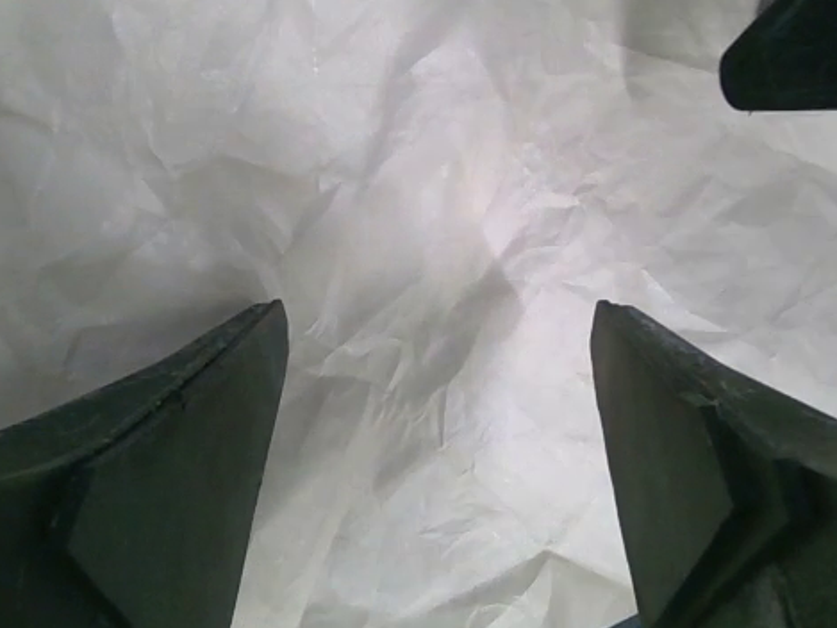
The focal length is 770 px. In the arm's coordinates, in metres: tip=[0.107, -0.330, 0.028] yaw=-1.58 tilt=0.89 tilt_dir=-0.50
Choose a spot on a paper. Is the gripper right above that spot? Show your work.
Paper: pixel (159, 56)
Where the gripper would land: (397, 306)
Error right in the picture ≈ -0.046 m
Error up in the picture ≈ 0.050 m
Picture right, in the arm's axes = (cos(yaw), sin(yaw)) = (cos(-1.58), sin(-1.58)) = (-0.009, -1.000)
Picture up, in the arm's axes = (-sin(yaw), cos(yaw)) = (1.000, -0.009)
Move = error right · picture right + error up · picture up = -0.046 · (-0.009, -1.000) + 0.050 · (1.000, -0.009) = (0.050, 0.046) m
Target = tip + move = (0.107, -0.330) + (0.050, 0.046) = (0.157, -0.284) m
Length of the move = √(0.050² + 0.046²) = 0.068 m
Lined up (within 0.02 m)? 0.068 ≥ 0.02, so no
